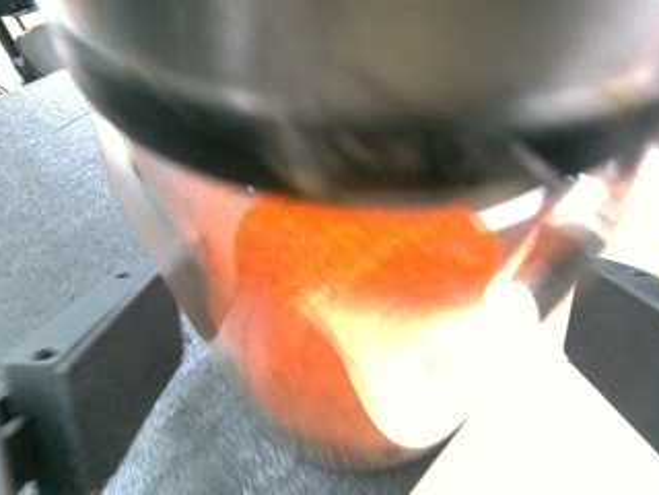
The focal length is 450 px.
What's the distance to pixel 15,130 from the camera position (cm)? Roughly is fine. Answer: Maybe 24 cm.
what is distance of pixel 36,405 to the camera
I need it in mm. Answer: The depth is 63 mm.
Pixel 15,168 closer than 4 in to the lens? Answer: no
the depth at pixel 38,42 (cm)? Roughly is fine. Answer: Estimated at 147 cm.
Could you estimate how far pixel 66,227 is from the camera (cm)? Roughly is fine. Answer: About 20 cm.
